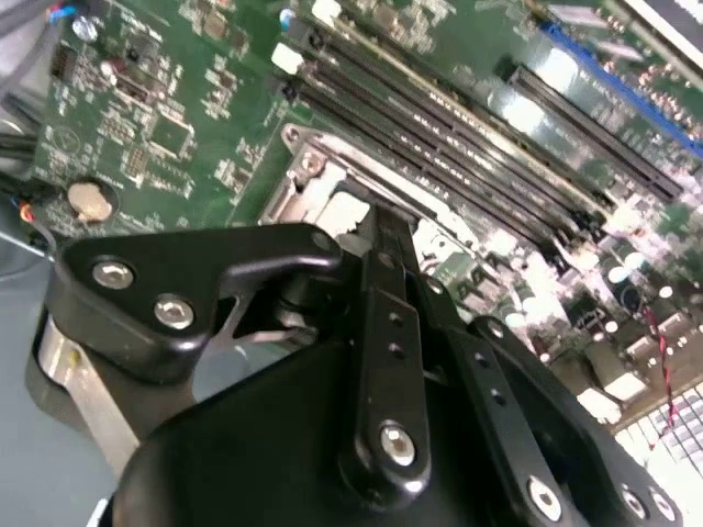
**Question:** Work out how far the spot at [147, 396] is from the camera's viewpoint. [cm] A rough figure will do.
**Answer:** 7 cm

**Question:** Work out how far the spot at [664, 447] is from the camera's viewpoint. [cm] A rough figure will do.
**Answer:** 19 cm

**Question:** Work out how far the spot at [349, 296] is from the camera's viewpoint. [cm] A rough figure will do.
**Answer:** 11 cm

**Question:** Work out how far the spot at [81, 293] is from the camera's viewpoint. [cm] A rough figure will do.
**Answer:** 7 cm

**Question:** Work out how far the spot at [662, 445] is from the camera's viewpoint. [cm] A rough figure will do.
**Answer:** 20 cm

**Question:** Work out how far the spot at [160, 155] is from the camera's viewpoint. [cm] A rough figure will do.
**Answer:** 19 cm

